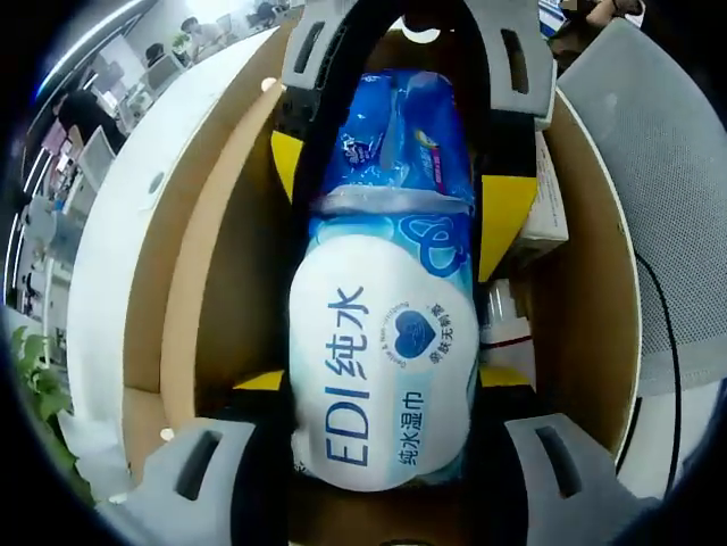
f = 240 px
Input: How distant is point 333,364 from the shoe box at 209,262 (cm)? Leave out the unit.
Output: 5.7
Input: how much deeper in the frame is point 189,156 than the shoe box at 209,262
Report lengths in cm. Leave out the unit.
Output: 10.0
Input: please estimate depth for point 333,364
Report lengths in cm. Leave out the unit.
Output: 8.1
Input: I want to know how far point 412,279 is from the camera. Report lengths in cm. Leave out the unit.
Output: 8.5
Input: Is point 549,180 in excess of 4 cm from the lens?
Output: Yep
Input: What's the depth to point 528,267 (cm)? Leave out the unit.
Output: 13.0
